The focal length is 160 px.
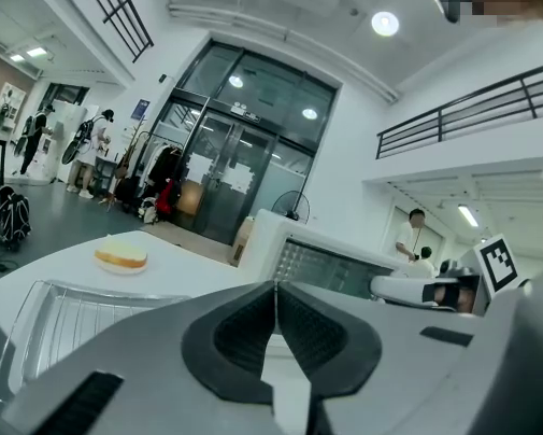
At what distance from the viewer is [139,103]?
2231 millimetres

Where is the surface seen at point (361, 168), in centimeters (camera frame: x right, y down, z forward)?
(195.0, -103.7, 314.8)

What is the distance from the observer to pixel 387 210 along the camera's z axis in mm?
3332

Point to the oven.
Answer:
(329, 265)

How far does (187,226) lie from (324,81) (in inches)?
179.04

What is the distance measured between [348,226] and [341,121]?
2.273 meters

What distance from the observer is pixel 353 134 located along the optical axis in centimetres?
306.0

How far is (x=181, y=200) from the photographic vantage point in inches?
114.48

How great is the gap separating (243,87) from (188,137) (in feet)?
5.276

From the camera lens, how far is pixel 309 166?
3294 mm

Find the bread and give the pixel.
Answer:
(123,253)

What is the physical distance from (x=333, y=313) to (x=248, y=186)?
123.81 inches

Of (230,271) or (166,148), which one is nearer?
(230,271)

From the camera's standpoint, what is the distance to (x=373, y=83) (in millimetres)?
2783

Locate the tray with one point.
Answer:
(74,318)

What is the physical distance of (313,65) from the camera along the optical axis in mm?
2761

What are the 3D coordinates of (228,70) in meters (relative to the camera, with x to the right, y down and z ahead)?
(-0.972, -3.261, 2.766)

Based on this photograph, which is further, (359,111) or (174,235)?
(359,111)

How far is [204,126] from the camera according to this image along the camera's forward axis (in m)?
2.854
